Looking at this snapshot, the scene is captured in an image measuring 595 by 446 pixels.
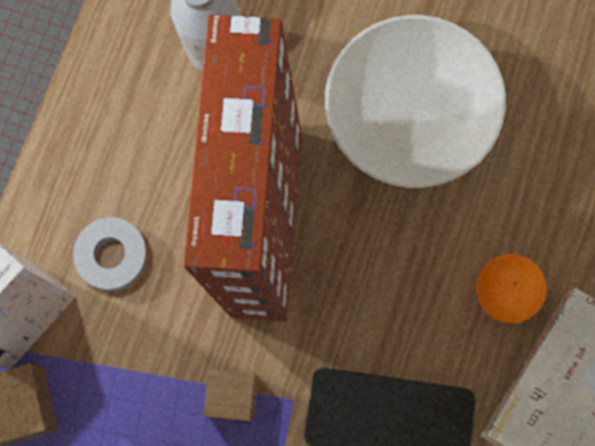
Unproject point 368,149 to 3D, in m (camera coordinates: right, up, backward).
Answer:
(0.071, 0.073, -1.159)

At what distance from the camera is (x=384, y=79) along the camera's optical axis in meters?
1.181

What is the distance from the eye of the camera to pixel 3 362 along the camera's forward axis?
1.115 meters

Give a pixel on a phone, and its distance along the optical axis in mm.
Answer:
(390, 418), 1111 mm

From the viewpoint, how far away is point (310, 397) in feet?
3.673

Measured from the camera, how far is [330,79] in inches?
44.66

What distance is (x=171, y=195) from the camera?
1174 millimetres

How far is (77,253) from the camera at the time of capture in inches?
45.19

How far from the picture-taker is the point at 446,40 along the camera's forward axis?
3.804ft

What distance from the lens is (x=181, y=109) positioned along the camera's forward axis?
1191 mm

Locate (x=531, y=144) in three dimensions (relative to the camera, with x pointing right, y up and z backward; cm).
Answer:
(23.6, 7.9, -116.5)
